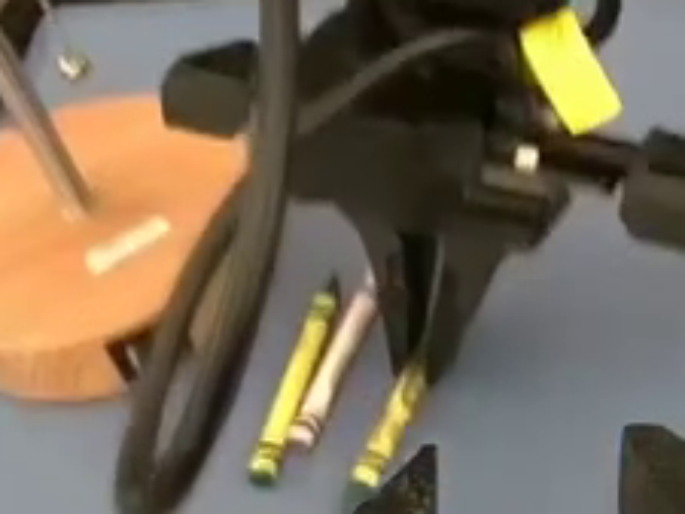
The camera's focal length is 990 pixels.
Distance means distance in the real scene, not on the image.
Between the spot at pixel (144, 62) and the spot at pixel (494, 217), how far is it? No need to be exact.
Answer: Around 11 inches
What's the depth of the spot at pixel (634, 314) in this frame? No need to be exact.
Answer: Around 13 inches
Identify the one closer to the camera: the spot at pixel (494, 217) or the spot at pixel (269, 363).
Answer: The spot at pixel (494, 217)
